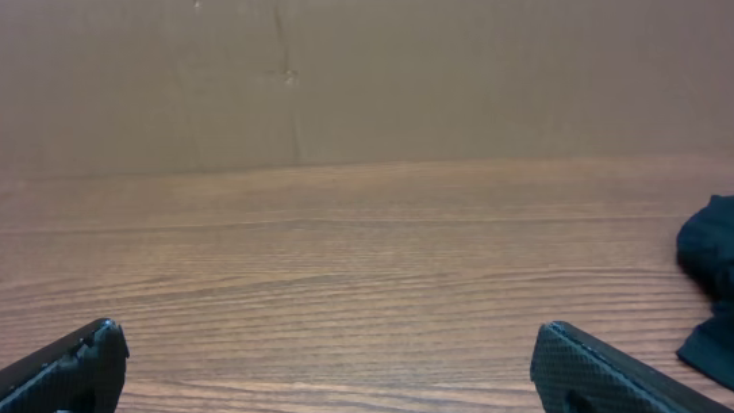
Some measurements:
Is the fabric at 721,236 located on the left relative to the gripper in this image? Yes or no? No.
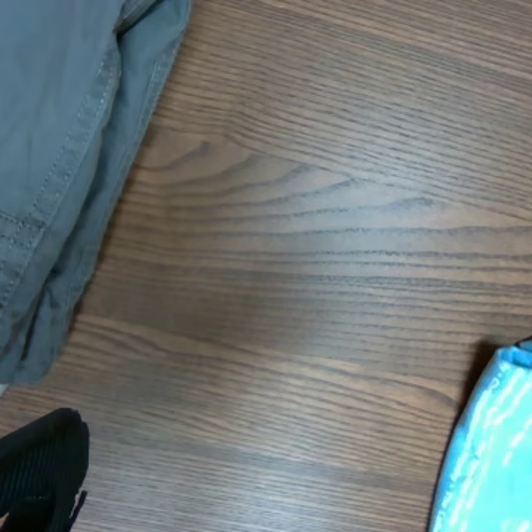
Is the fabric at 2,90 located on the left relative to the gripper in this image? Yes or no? Yes.
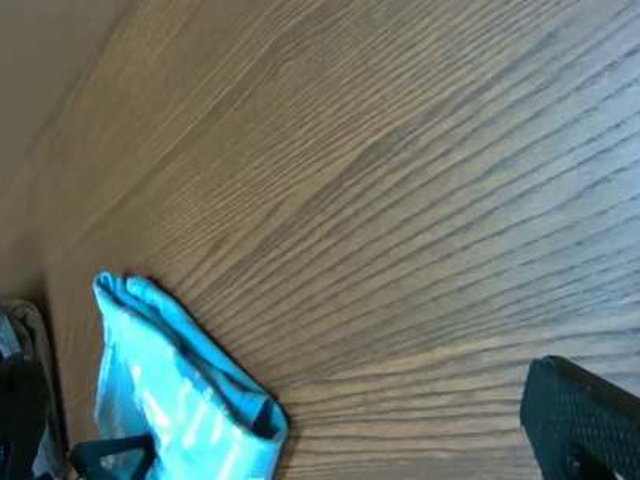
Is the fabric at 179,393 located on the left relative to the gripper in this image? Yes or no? Yes.
